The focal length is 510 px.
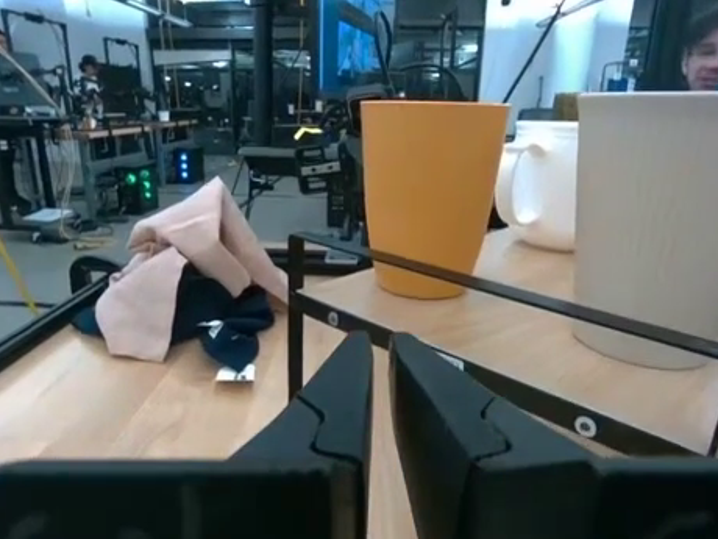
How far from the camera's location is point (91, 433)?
38.8 centimetres

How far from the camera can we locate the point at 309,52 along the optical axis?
1.153m

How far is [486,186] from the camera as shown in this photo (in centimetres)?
26.7

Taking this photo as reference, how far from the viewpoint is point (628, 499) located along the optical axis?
0.120 ft

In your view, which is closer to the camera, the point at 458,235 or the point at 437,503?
the point at 437,503

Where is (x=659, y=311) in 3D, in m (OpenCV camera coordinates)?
(0.126, 0.018, 0.218)

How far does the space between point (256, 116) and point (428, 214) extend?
1.099 meters

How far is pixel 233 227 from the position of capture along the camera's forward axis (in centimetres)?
60.9

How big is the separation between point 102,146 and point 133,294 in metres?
4.878

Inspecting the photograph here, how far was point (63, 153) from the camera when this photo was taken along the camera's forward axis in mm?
4419

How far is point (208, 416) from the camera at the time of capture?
418 millimetres

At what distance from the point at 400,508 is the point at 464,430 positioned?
0.976 ft

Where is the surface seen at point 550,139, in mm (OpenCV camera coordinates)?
(132, -90, 356)

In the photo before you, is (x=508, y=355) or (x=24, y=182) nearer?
(x=508, y=355)

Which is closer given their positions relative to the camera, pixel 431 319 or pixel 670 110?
pixel 670 110

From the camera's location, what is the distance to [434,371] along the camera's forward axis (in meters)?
0.085

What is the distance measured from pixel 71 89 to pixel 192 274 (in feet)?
15.399

